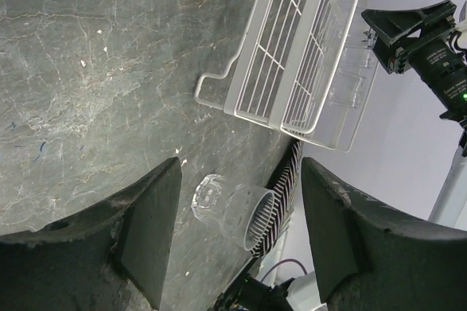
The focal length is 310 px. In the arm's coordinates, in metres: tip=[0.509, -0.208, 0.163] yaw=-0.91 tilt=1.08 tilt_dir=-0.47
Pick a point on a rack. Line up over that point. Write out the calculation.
Rack: at (333, 64)
Going straight down, the gripper lands at: (56, 97)
Error right in the image ≈ 0.184 m
Error up in the image ≈ -0.006 m (measured parallel to the ground, though from here the point appears above the landing spot)
Image right, in the arm's axes = (cos(yaw), sin(yaw)) = (cos(-0.91), sin(-0.91)) = (0.614, -0.790)
Image up, in the arm's axes = (-sin(yaw), cos(yaw)) = (0.790, 0.614)
Move = error right × image right + error up × image up = 0.184 × (0.614, -0.790) + (-0.006) × (0.790, 0.614) = (0.108, -0.149) m
Target = tip + move = (0.509, -0.208) + (0.108, -0.149) = (0.617, -0.357) m
Length of the move = √(0.108² + (-0.149)²) = 0.184 m
Lined up before moving (within 0.02 m)? 0.184 ≥ 0.02, so no
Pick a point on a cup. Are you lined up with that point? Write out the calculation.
Cup: at (238, 209)
Going straight down, the gripper lands at: (56, 97)
Error right in the image ≈ 0.141 m
Error up in the image ≈ -0.196 m
Image right, in the arm's axes = (cos(yaw), sin(yaw)) = (cos(-0.91), sin(-0.91)) = (0.614, -0.790)
Image up, in the arm's axes = (-sin(yaw), cos(yaw)) = (0.790, 0.614)
Move = error right × image right + error up × image up = 0.141 × (0.614, -0.790) + (-0.196) × (0.790, 0.614) = (-0.068, -0.232) m
Target = tip + move = (0.509, -0.208) + (-0.068, -0.232) = (0.441, -0.440) m
Length of the move = √((-0.068)² + (-0.232)²) = 0.242 m
Lined up (within 0.02 m)? 0.242 ≥ 0.02, so no
